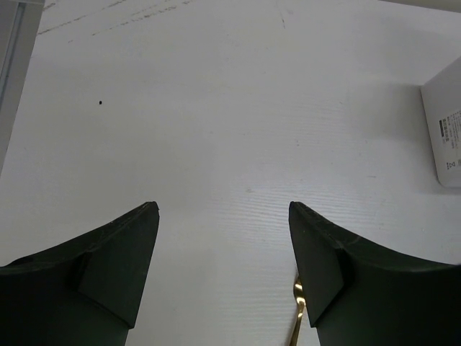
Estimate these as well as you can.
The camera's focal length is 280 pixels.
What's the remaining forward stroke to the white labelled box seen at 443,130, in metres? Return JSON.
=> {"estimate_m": 0.170}
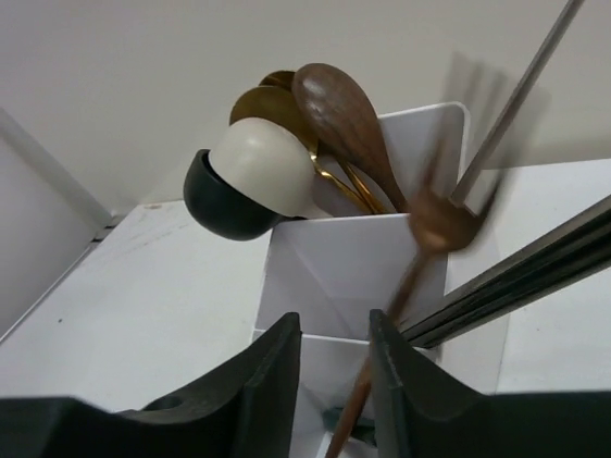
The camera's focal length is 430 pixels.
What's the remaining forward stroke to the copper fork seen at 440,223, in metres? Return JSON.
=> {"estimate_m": 0.035}
